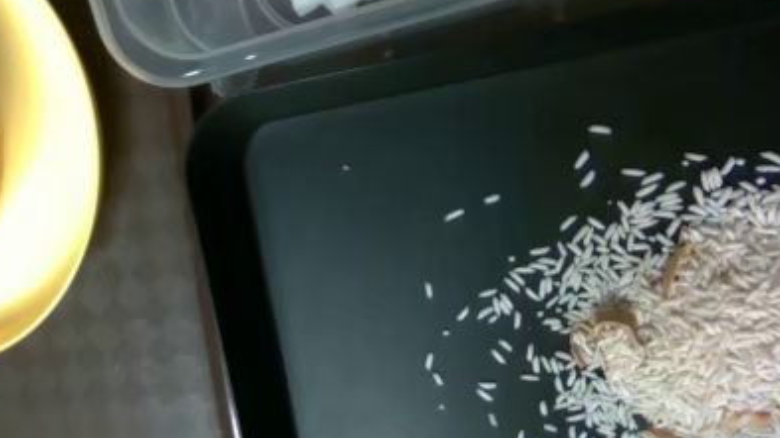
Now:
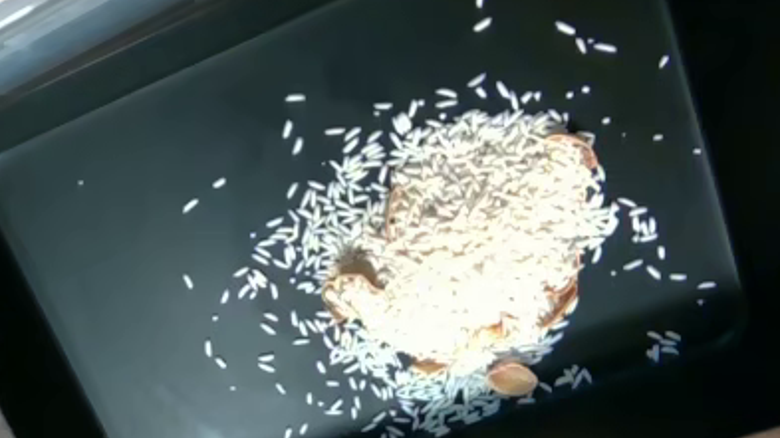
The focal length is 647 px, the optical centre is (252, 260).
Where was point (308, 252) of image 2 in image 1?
[566, 289]
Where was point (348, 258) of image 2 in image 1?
[608, 305]
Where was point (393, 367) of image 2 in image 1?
[623, 427]
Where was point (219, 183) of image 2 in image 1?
[491, 199]
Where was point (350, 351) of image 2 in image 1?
[580, 400]
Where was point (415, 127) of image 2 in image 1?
[726, 187]
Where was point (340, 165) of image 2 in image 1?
[628, 208]
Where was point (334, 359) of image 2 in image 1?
[560, 404]
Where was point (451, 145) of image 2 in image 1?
[762, 213]
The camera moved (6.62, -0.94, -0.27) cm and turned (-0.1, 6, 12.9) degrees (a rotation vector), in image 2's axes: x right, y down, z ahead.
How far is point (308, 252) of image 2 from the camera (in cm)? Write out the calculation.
Same point in image 1: (566, 289)
Lens distortion: small
Corrected for the turn = (566, 289) rotated by (0.1, -6, -12.9) degrees = (485, 226)
Disparity in x = 485 - 308 = 177 px
Pixels from centre = 485 - 252 = 233 px
Depth = (focal length · move right - pixels from centre · move ahead) / disparity = (647 · 6.62 - 233 · (-0.27)) / 177 = (4283.14 - (-62.91)) / 177 = 4346.05 / 177 = 24.6 cm
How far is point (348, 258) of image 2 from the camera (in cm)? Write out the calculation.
Same point in image 1: (608, 305)
Lens distortion: small
Corrected for the turn = (608, 305) rotated by (0.1, -6, -12.9) degrees = (526, 232)
Disparity in x = 526 - 348 = 178 px
Pixels from centre = 526 - 252 = 274 px
Depth = (focal length · move right - pixels from centre · move ahead) / disparity = (647 · 6.62 - 274 · (-0.27)) / 178 = (4283.14 - (-73.98)) / 178 = 4357.12 / 178 = 24.5 cm
